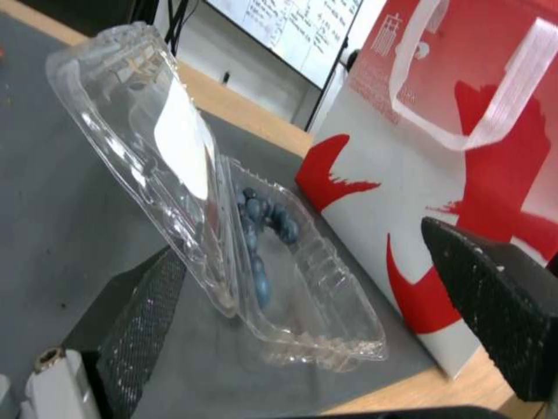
Of the pair point <477, 182> and point <27, 279>, the one farther out is point <477, 182>.
The Euclidean distance from point <374, 153> to point <25, 63> measures 38.3 cm.
Of point <544, 144> and point <374, 153>, the camera is closer to point <544, 144>.
The actual distance between point <27, 279> and point <313, 52> is close to 300.0 cm.
